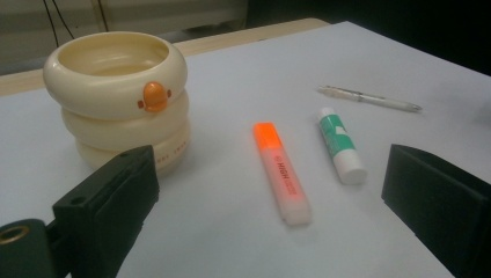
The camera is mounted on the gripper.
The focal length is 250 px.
### Suppose the picture is rotated 270 degrees counterclockwise. Is the pen at pixel 335,92 then in the bottom or top half?
bottom

### If the camera faces along -z, as in OpenGL, which would have the larger z coordinate, the pen at pixel 335,92 or the orange highlighter at pixel 292,200?
the orange highlighter

### If you slide a sheet of paper down over the printed photo from its top edge, which of the pen at pixel 335,92 or the orange highlighter at pixel 292,200 gets hidden first?
the pen

